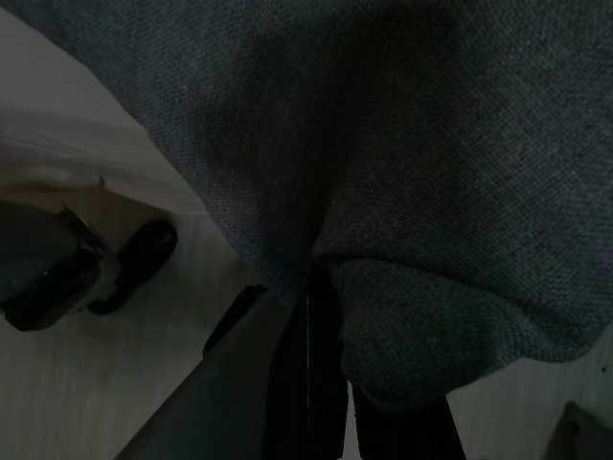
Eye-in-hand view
The surface at (44, 418) or the surface at (319, 14), farther from camera?
[A] the surface at (319, 14) [B] the surface at (44, 418)
-> B
The surface at (260, 55) is how far from the camera?
[A] 0.066 m [B] 0.110 m
-> A
Depth to the surface at (126, 395), please.
[A] 0.232 m [B] 0.389 m [C] 1.093 m [D] 0.652 m
-> D
I want the one farther from the camera, the surface at (362, 87) or the surface at (501, 395).
[A] the surface at (501, 395) [B] the surface at (362, 87)
-> A
